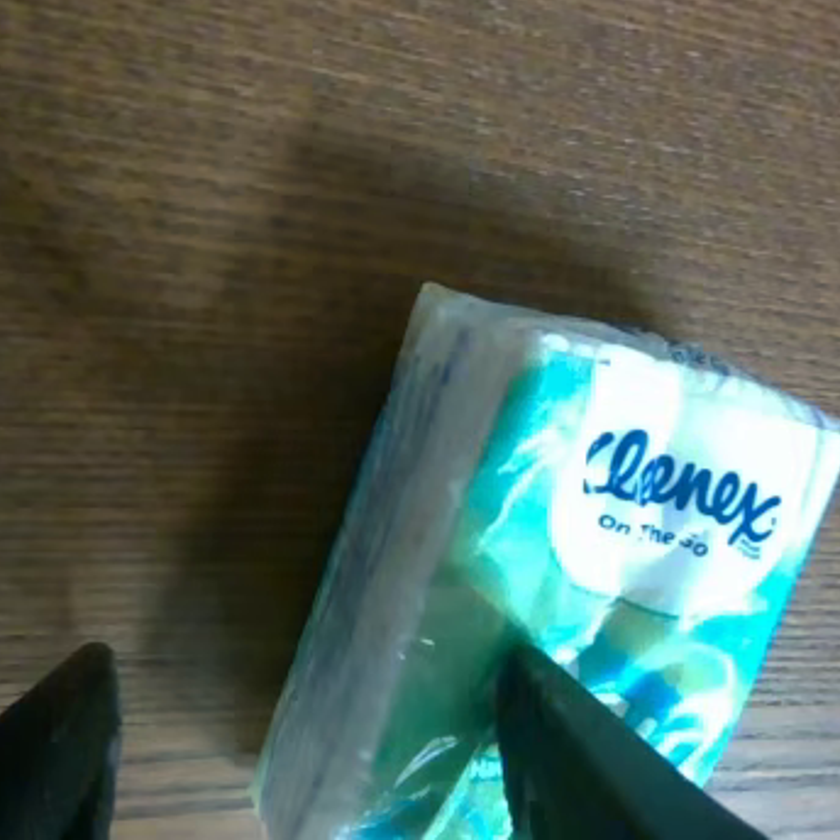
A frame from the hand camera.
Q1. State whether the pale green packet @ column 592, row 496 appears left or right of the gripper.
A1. right

